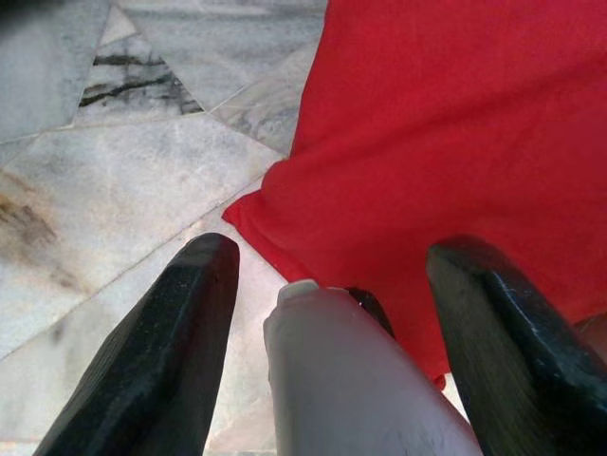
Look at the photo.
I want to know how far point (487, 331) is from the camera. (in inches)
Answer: approximately 2.7 inches
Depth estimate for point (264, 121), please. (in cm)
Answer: approximately 59.5 centimetres
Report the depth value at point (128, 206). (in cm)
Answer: approximately 57.2 centimetres
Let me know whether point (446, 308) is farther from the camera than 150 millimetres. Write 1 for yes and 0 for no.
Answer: 0
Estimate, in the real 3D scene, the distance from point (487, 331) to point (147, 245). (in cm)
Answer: approximately 55.8 centimetres
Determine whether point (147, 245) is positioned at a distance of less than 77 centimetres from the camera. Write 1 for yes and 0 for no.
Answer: 1
